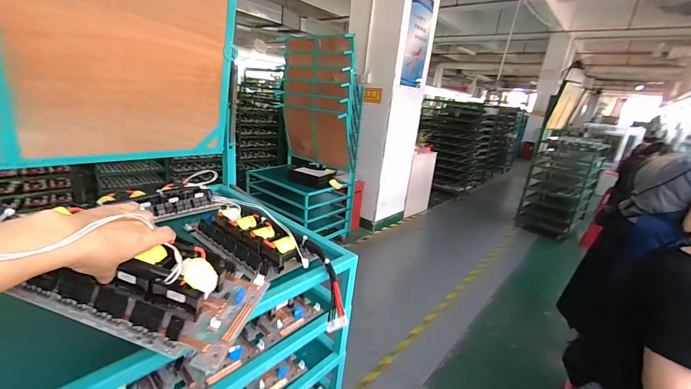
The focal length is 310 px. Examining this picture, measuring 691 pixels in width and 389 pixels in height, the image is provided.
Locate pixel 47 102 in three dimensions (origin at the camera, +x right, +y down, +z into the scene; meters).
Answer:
(-0.571, -0.176, 0.589)

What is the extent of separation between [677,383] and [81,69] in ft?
4.95

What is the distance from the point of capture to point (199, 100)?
783 millimetres

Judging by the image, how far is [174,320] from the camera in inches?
12.23

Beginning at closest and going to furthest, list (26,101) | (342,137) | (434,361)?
(26,101)
(434,361)
(342,137)

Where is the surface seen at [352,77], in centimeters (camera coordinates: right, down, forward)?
(5.2, -90.6, 238.5)

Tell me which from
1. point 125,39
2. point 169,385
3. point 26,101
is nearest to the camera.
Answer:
point 169,385

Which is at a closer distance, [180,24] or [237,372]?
[237,372]

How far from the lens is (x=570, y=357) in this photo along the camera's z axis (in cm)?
103.9

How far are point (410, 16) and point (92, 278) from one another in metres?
2.82

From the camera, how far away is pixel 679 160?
4.371 ft

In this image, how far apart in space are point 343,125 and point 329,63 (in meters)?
0.49

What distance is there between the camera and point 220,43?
2.458 ft

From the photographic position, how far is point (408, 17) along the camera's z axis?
8.323 feet

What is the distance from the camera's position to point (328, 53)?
8.018ft

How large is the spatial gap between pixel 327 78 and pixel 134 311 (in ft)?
8.13

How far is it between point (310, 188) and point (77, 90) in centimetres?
206.1

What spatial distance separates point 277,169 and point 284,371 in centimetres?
227.7

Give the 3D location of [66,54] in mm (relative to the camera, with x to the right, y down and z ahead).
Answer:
(-523, -263, 576)

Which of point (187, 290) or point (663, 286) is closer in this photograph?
point (187, 290)

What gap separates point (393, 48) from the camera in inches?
104.29

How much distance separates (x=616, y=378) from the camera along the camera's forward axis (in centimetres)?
101.6

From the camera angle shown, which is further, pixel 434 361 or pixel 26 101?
pixel 434 361
